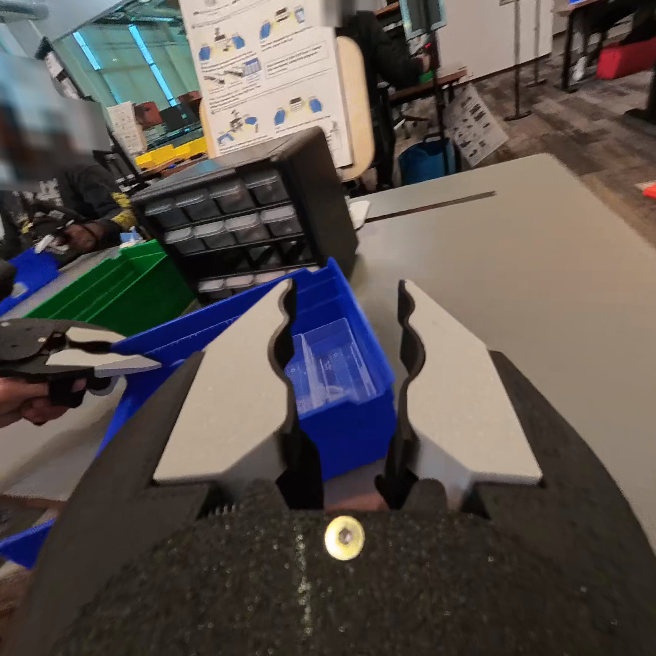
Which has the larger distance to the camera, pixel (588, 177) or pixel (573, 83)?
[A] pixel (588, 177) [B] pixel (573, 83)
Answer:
B
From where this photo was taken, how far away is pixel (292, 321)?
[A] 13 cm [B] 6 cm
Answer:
A
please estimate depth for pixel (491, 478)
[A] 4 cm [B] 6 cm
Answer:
B
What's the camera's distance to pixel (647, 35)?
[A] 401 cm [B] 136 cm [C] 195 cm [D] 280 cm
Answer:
D
